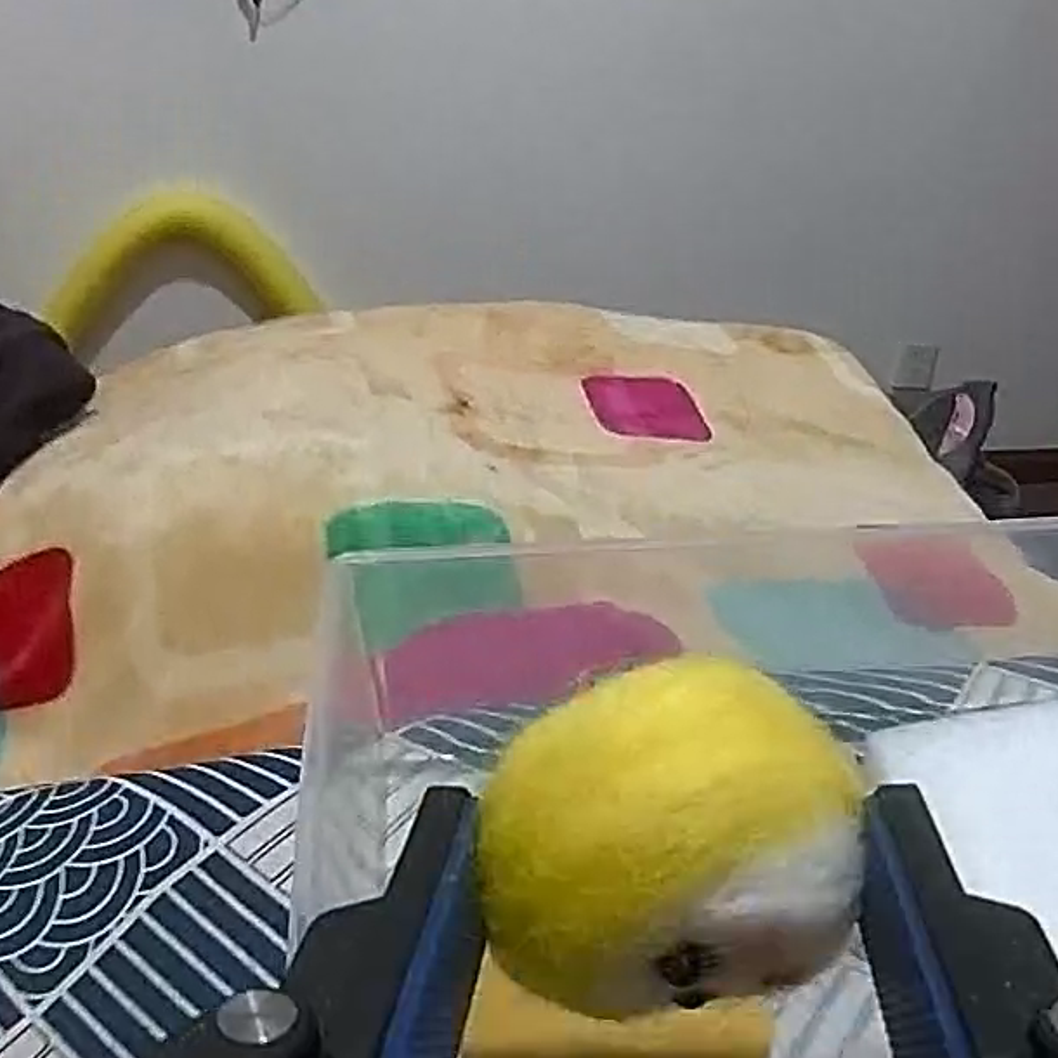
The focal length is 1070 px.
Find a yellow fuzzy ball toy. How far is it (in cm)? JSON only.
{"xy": [672, 824], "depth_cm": 10.4}
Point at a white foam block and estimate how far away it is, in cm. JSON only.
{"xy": [1046, 802], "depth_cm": 26.9}
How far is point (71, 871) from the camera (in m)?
0.251
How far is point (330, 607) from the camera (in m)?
0.253
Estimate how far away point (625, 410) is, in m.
0.798
